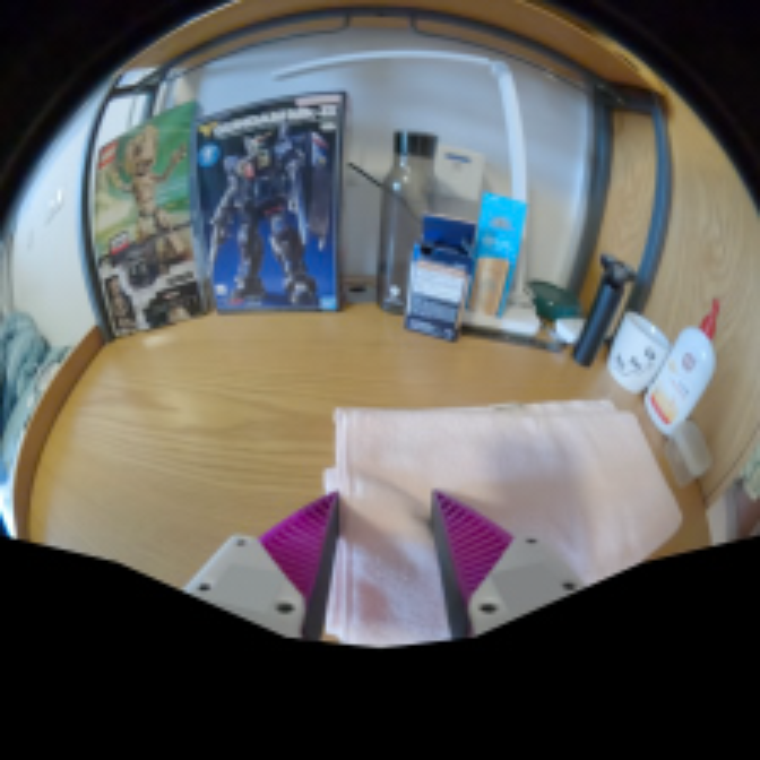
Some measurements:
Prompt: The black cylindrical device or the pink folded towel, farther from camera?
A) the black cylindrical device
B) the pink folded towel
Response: A

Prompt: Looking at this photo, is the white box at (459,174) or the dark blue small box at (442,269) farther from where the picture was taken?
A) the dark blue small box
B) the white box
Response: B

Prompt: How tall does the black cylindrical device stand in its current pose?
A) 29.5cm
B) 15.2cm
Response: B

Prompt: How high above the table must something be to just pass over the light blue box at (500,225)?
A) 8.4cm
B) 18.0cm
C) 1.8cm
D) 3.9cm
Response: B

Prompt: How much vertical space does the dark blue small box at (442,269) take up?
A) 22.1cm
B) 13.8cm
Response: B

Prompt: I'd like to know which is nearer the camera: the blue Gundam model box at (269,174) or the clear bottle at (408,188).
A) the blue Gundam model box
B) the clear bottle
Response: A

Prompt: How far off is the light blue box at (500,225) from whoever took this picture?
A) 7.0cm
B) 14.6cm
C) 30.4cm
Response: C

